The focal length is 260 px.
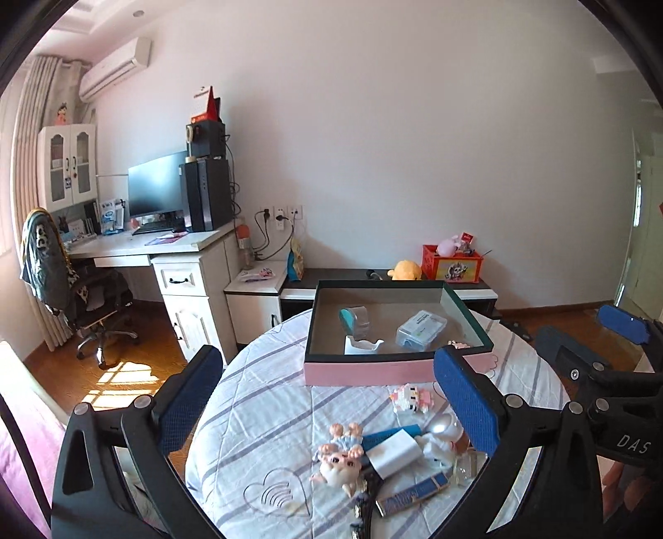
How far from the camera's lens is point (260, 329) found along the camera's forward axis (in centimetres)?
134.2

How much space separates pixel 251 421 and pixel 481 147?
1727 mm

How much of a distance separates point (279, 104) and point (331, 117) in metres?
0.317

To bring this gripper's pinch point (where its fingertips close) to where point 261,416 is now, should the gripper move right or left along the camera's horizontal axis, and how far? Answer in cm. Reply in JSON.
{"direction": "left", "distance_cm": 8.3}

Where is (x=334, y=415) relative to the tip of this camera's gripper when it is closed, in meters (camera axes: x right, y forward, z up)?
(0.011, 0.161, -0.147)

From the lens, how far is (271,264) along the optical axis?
58.60 inches

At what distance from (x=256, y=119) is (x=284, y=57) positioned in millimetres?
449

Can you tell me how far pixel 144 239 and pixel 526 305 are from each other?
108.32 inches

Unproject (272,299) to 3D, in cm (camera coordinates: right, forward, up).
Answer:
(-26.6, 125.2, -12.9)

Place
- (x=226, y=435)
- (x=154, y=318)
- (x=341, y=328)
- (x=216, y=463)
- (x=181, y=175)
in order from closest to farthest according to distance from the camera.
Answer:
(x=216, y=463) → (x=226, y=435) → (x=341, y=328) → (x=181, y=175) → (x=154, y=318)

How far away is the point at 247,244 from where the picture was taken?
1.448 metres

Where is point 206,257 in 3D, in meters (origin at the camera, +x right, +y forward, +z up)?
(-0.552, 1.091, 0.072)

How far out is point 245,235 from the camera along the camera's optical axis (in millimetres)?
1420

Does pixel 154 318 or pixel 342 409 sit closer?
pixel 342 409

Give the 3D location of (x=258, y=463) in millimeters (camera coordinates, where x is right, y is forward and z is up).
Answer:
(-75, 219, -212)

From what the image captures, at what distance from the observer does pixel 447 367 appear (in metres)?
0.092

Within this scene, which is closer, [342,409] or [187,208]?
[342,409]

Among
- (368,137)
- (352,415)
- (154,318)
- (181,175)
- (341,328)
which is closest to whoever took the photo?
(352,415)

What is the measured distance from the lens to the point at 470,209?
1.389 meters

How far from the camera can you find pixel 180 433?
6.3 centimetres

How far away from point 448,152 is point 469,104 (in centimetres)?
38.4

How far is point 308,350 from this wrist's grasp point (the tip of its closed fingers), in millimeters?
218

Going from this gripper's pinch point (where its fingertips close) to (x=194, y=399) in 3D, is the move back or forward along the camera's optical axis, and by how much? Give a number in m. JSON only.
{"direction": "back", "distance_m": 0.054}

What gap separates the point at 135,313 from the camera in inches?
69.55

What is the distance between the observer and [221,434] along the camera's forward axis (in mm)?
250

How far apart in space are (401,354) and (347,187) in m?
1.235
